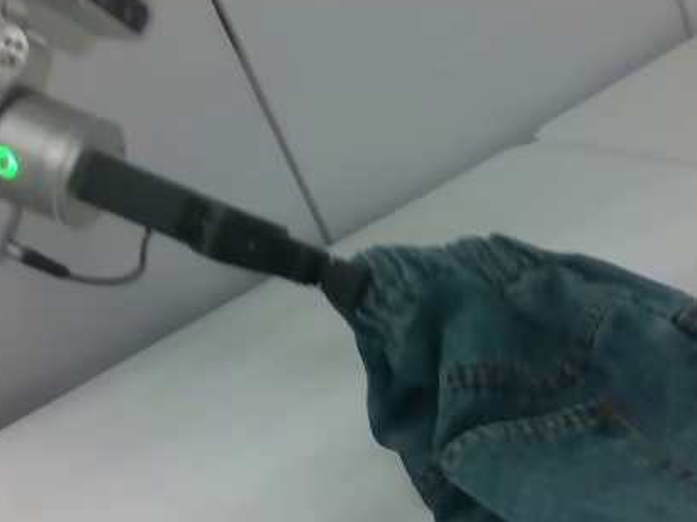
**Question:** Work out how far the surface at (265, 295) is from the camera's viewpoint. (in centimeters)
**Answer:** Somewhere near 85.6 cm.

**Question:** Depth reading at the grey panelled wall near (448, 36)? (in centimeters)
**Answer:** Close to 86.0 cm.

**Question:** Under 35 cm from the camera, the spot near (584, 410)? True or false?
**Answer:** false

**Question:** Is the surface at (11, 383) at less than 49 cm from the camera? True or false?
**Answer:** false

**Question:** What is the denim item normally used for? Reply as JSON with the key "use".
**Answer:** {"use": "wearing as clothing"}

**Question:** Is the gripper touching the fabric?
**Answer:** Yes, at its tip.

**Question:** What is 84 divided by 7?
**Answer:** It's 12.

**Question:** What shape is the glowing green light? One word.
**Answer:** Ring

